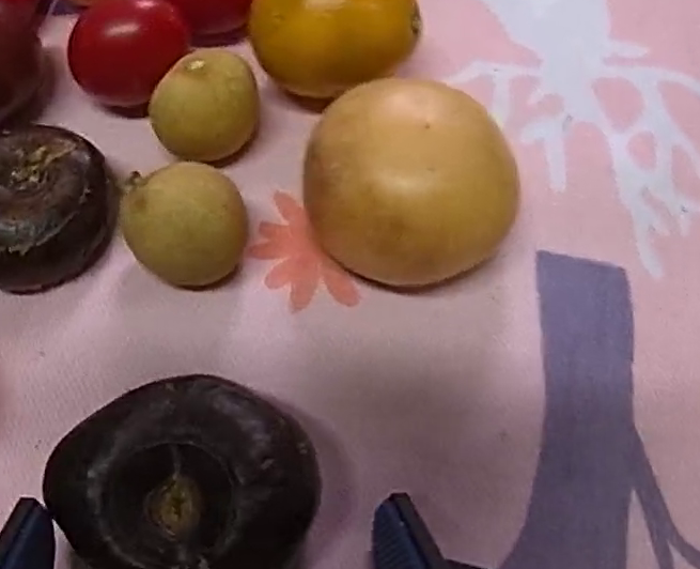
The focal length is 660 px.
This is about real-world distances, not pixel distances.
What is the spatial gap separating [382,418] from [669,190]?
96 millimetres

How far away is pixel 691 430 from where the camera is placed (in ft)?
0.43

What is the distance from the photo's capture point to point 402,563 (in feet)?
0.33

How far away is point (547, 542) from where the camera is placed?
12.2cm

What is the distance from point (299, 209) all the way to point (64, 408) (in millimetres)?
70

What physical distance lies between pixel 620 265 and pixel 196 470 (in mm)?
106

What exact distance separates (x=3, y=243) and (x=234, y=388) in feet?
0.20

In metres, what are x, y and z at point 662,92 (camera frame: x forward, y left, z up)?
(0.170, -0.092, 0.056)

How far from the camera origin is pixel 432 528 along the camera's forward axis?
0.12 metres

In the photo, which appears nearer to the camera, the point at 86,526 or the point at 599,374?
the point at 86,526

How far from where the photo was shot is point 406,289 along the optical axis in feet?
0.47

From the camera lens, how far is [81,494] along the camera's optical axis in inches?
4.07

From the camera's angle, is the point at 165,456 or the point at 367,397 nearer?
the point at 165,456

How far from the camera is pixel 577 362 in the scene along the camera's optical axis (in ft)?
0.46

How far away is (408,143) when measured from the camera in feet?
0.41

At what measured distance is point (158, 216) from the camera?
0.414ft

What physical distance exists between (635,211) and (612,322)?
0.03m

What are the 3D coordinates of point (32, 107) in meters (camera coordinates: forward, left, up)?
(0.165, 0.087, 0.052)

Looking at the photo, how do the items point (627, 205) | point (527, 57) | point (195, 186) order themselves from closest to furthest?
1. point (195, 186)
2. point (627, 205)
3. point (527, 57)

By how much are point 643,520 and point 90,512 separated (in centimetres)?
11.1

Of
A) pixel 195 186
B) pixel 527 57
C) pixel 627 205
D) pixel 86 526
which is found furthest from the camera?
pixel 527 57

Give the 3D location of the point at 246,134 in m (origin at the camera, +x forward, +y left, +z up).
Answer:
(0.153, 0.024, 0.036)
